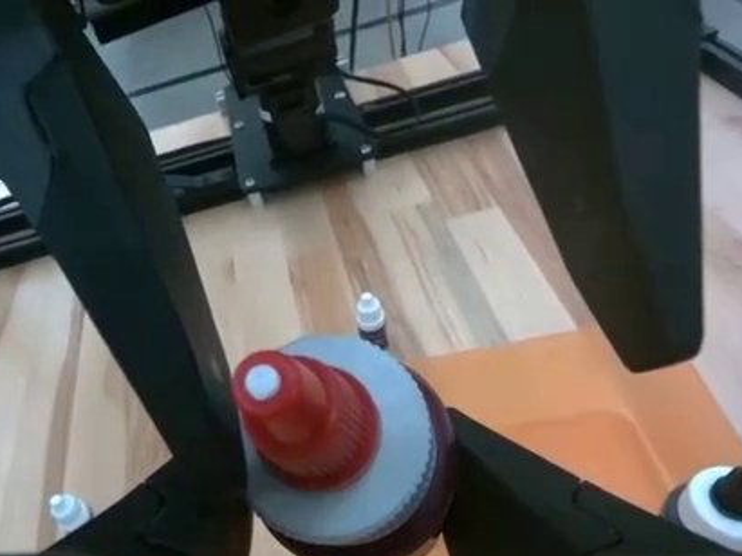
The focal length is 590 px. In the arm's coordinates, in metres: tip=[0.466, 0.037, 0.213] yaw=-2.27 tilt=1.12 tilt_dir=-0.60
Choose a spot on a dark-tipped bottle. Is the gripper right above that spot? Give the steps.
Dark-tipped bottle: at (732, 506)
Spot straight below the gripper: (342, 428)
Gap right in the picture: about 0.120 m
Gap up in the picture: about 0.029 m (as if seen from straight overhead; perspective puts the point's pixel below the landing spot)
Picture right, in the arm's axes = (cos(yaw), sin(yaw)) = (cos(-2.27), sin(-2.27)) = (-0.644, -0.765)
Picture up, in the arm's axes = (-sin(yaw), cos(yaw)) = (0.765, -0.644)
Move = gap right * picture right + gap up * picture up = 0.120 * (-0.644, -0.765) + 0.029 * (0.765, -0.644) = (-0.055, -0.110) m
Goal = tip + move = (0.466, 0.037) + (-0.055, -0.110) = (0.411, -0.073) m
Distance to move = sqrt((-0.055)^2 + (-0.110)^2) = 0.123 m
Lined up (within 0.02 m)? 0.123 >= 0.02, so no
